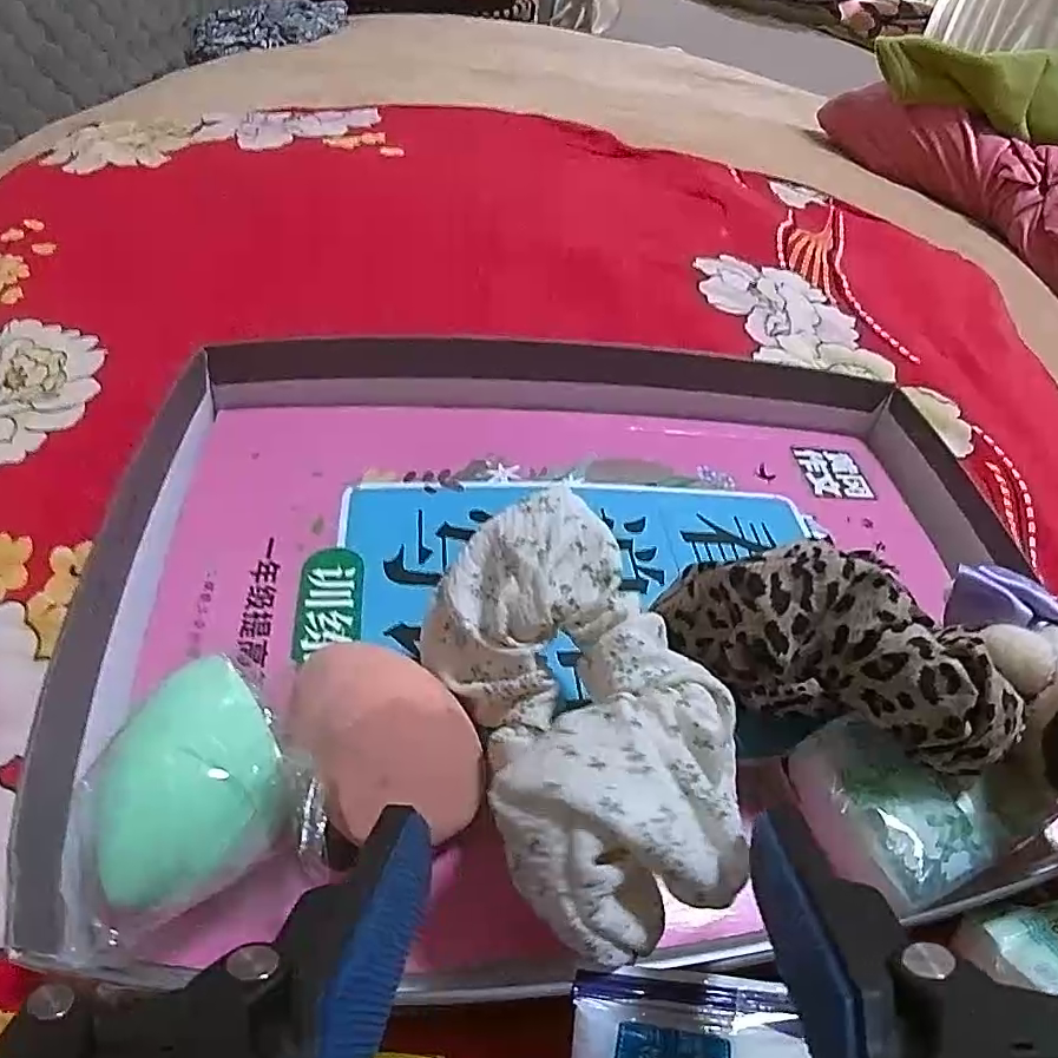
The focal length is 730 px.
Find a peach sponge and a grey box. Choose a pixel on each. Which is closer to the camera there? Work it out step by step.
Peach sponge: pixel (386, 738), depth ≈ 14.3 cm
Grey box: pixel (485, 368), depth ≈ 26.8 cm
Comparison: 14.3 < 26.8
Answer: peach sponge
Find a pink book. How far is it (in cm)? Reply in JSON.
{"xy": [322, 505], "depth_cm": 22.8}
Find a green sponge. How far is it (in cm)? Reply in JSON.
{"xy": [185, 793], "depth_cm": 11.9}
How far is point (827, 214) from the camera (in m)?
0.523
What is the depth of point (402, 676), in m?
0.151
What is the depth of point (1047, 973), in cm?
13.7
